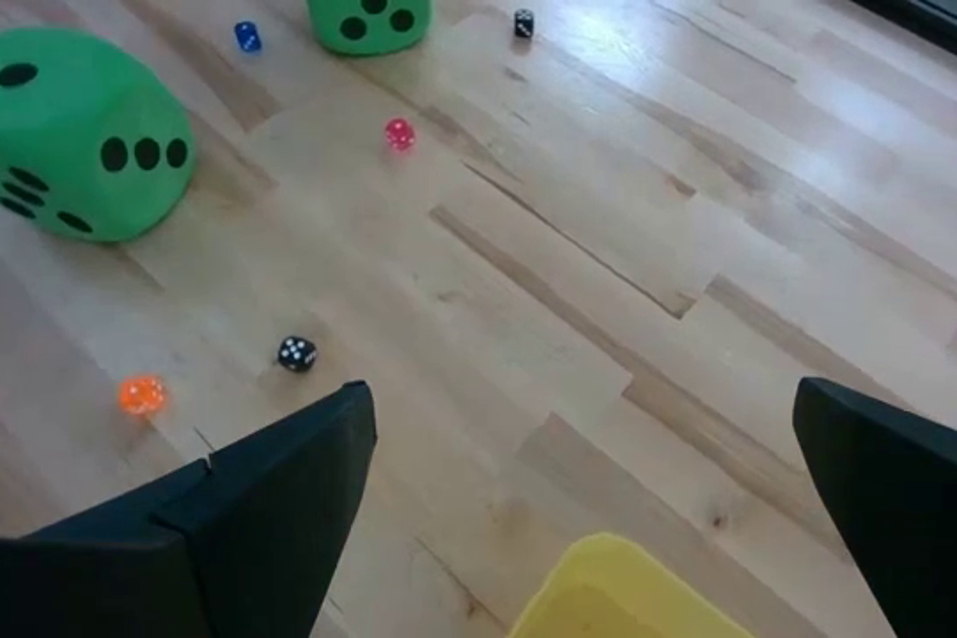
> Which is nearer to bumping into the top border of the picture: the orange die @ x=142, y=396 or the bright green die @ x=85, y=130?
the bright green die
> If the photo is rotated 90 degrees clockwise, which ends up farther left: the bright green die @ x=85, y=130 or the orange die @ x=142, y=396?
the orange die
> If the orange die @ x=142, y=396 were pushed directly away from the centre of the photo, which way would it move in the image, left or right?
left
> Which side of the image centre is crowded by the orange die @ x=142, y=396, right or left?
left
